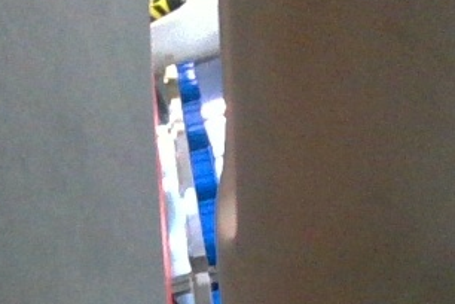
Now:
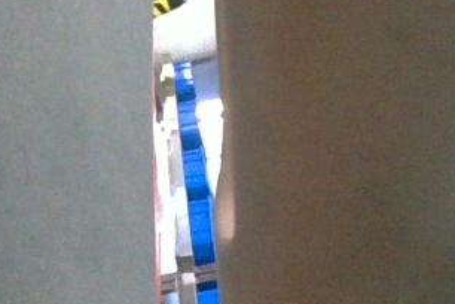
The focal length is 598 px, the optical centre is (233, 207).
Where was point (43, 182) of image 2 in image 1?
[44, 192]
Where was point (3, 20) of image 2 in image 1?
out of view
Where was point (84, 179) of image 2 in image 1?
[86, 186]
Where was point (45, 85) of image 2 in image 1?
[41, 95]
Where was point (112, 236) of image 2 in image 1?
[118, 241]
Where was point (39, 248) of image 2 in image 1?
[43, 257]
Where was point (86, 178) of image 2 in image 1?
[89, 184]
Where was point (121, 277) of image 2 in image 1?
[129, 282]
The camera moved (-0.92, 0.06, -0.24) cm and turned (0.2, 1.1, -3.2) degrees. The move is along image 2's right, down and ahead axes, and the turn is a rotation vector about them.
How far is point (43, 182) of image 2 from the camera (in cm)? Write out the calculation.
In image 1: (44, 192)
Lens distortion: small
Corrected for the turn = (44, 192) rotated by (-0.2, -1.1, 3.2) degrees = (32, 183)
Parallax in x = 32 - 43 = -11 px
Pixels from centre = 32 - 233 = -201 px
Depth = (focal length * move right - pixels from centre * move ahead) / parallax = (598 * (-0.92) - (-201) * (-0.24)) / (-11) = (-550.16 - 48.24) / (-11) = -598.4 / (-11) = 54.4 cm
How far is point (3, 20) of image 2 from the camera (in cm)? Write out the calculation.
In image 1: out of view, so can't triangulate
Depth by eye ≈ 53.1 cm
